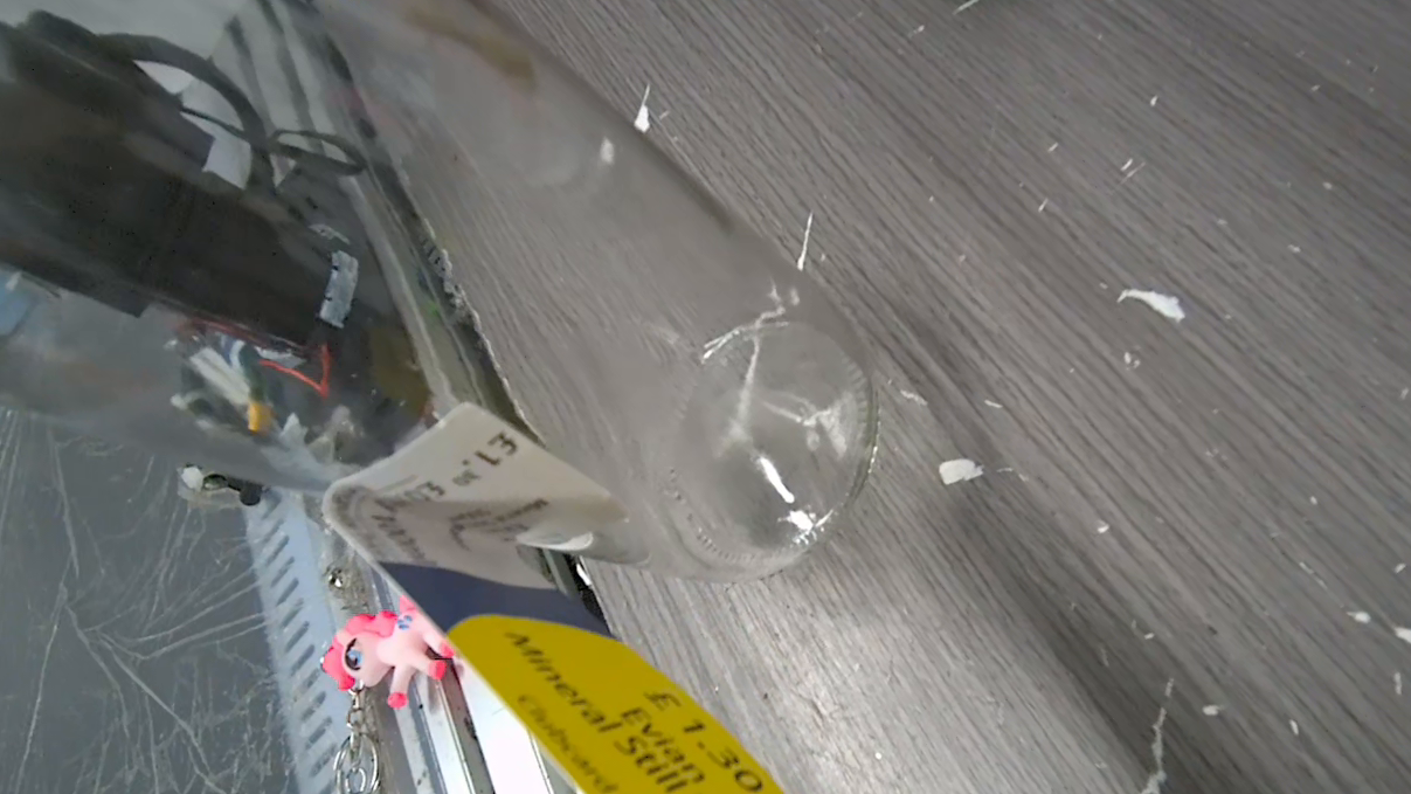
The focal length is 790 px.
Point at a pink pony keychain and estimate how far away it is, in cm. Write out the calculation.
Pixel: (391, 647)
Edge pixels: (351, 618), (411, 681)
Span in the image = sqrt((411 - 351)^2 + (681 - 618)^2) = 87 px
Actual span ≈ 3.2 cm
Distance from the camera = focal length * actual span / span in the image = 790 * 3.2 / 87 = 29.1 cm
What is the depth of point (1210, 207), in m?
0.189
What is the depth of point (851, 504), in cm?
21.7
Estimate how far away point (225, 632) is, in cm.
34.9
